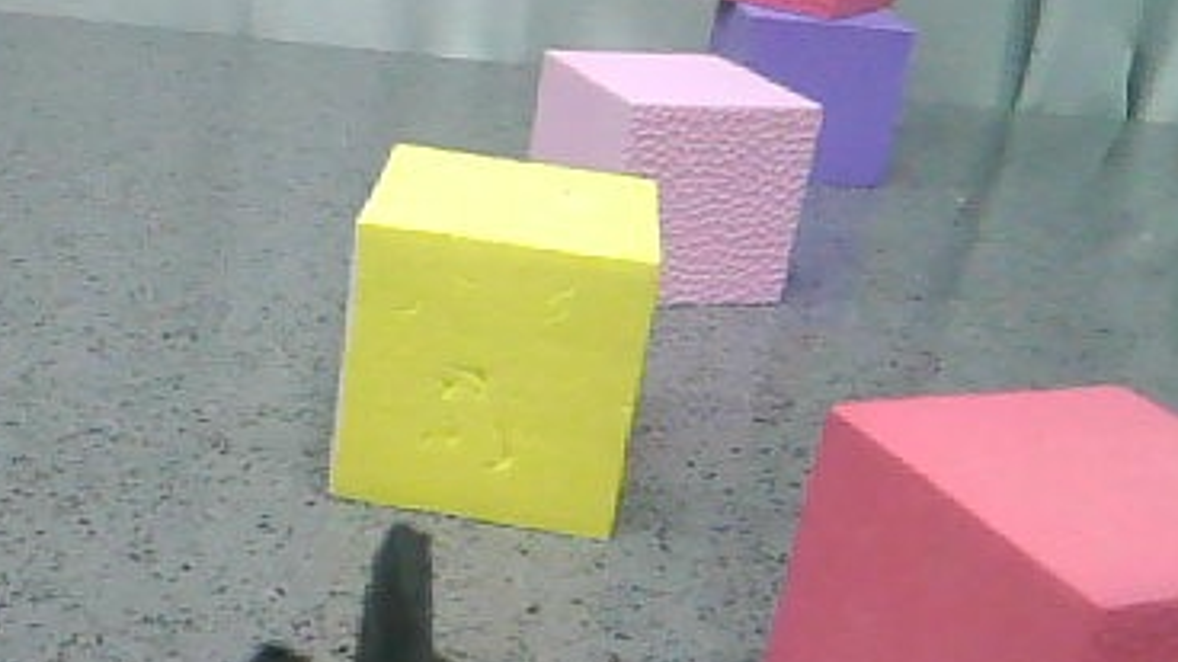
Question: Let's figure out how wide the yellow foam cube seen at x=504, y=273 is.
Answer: My estimate is 0.058 m.

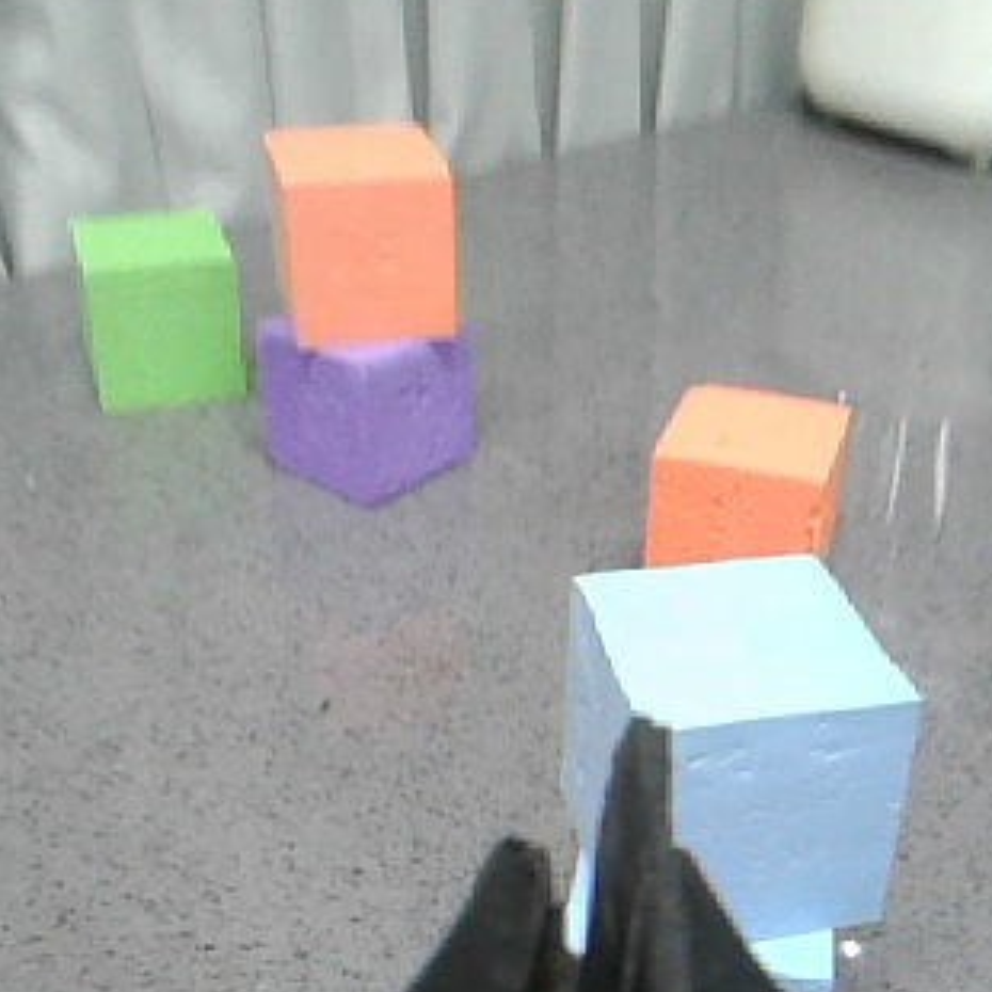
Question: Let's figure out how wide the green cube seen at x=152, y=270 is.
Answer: My estimate is 0.061 m.

